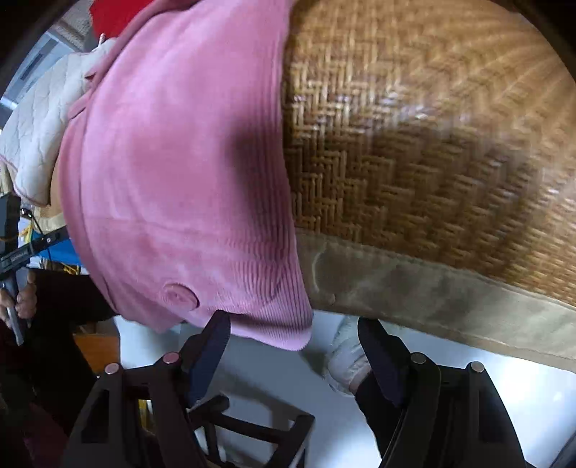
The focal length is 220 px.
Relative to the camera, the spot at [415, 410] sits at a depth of 46 millimeters.
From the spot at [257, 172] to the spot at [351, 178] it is 31 millimeters.
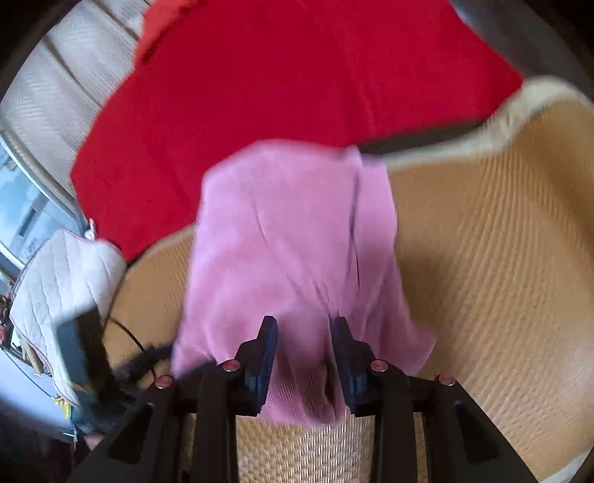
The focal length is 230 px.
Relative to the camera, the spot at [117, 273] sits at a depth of 553 millimeters.
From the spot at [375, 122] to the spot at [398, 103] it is 67 millimeters.
